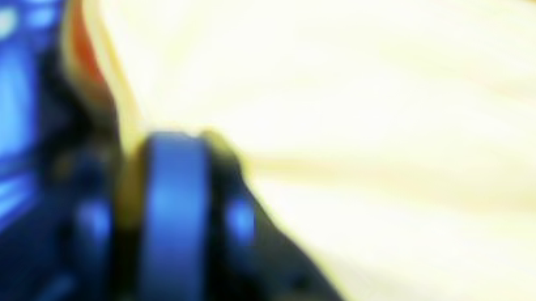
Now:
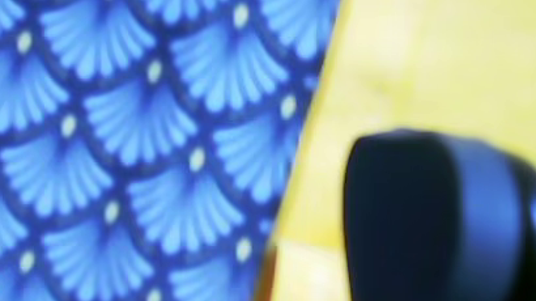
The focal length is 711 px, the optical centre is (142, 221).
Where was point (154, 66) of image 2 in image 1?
out of view
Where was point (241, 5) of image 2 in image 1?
out of view
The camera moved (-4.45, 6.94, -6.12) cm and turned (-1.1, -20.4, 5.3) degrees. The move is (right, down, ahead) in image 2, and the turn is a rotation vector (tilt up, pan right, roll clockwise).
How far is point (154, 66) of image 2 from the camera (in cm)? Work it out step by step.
Match in image 1: out of view, so can't triangulate
Depth ≈ 19.5 cm
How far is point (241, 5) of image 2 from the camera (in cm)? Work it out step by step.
Match in image 1: out of view, so can't triangulate
Depth ≈ 19.2 cm
